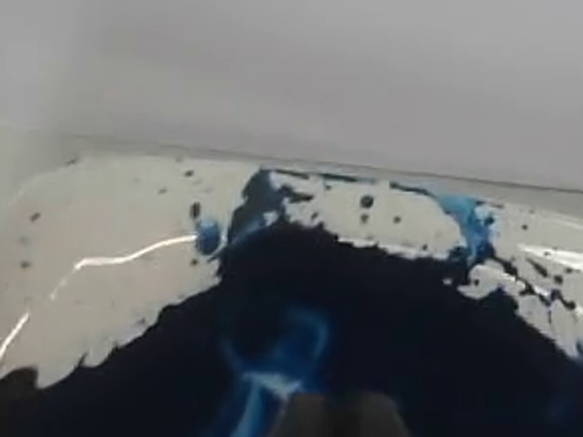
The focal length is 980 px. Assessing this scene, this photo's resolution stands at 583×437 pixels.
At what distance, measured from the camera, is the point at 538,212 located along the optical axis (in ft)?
0.960

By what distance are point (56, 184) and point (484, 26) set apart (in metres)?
0.144

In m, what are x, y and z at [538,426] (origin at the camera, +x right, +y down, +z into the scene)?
(0.076, 0.064, 0.304)

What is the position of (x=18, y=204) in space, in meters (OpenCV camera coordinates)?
(-0.080, -0.004, 0.291)

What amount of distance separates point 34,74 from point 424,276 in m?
0.140

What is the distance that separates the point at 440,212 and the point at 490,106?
4.3 centimetres

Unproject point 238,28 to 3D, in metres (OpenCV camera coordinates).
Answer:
(-0.017, -0.062, 0.319)

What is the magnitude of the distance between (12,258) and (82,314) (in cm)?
2.7

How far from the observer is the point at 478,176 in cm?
31.3

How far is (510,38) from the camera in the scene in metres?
0.318

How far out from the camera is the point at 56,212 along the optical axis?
0.295 m

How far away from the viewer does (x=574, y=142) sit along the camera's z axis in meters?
0.314

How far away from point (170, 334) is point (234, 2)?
0.109m

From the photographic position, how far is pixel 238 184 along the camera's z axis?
29.7 centimetres

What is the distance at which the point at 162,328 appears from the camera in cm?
30.6

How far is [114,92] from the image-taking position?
0.318 meters

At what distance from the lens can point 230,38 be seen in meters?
0.319

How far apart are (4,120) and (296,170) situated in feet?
0.309
